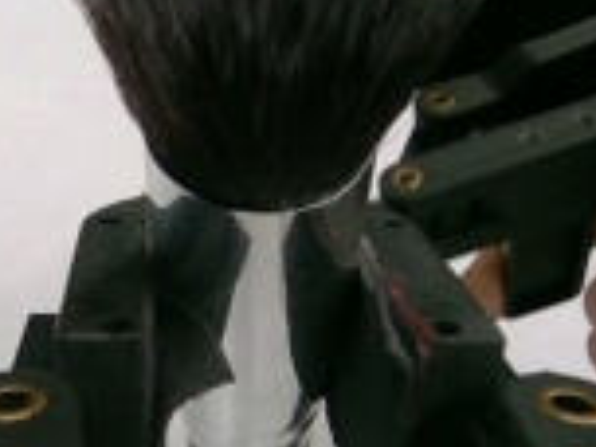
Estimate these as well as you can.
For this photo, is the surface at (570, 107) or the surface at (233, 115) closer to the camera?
Looking at the surface at (570, 107) and the surface at (233, 115), what sits nearer the lens is the surface at (233, 115).
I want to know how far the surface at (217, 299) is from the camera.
The camera sees the surface at (217, 299) at a depth of 3.3 inches.
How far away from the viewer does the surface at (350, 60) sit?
The surface at (350, 60) lies at roughly 2.6 inches from the camera.
